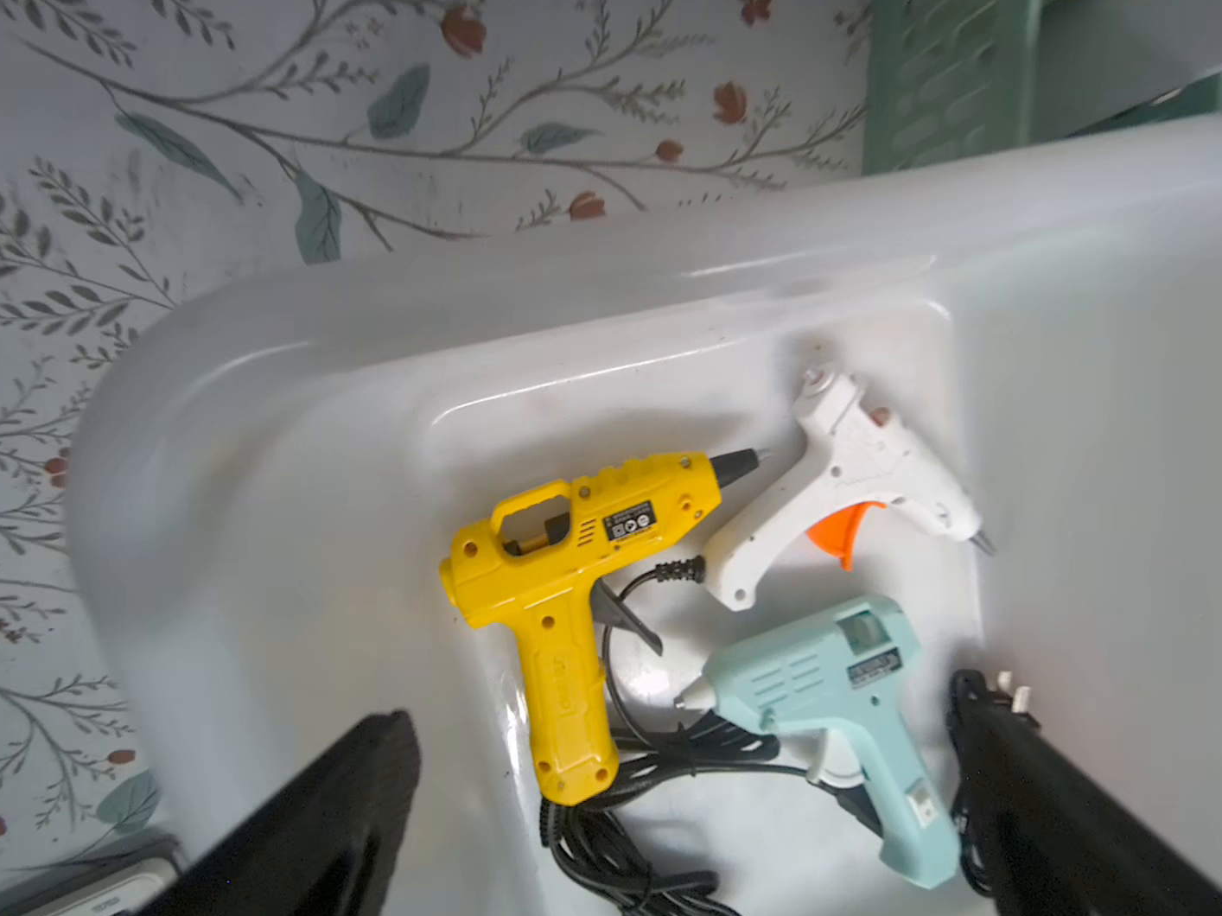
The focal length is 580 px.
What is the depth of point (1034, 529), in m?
0.263
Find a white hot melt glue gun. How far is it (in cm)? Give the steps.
Location: (868, 466)
Edges: (805, 375), (849, 568)
Span in pixels = sqrt((849 - 805)^2 + (568 - 375)^2) = 198 px
True span: about 8.4 cm
Depth = focal length * true span / span in pixels = 580 * 8.4 / 198 = 24.6 cm
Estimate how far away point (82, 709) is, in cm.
21.3
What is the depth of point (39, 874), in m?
0.215
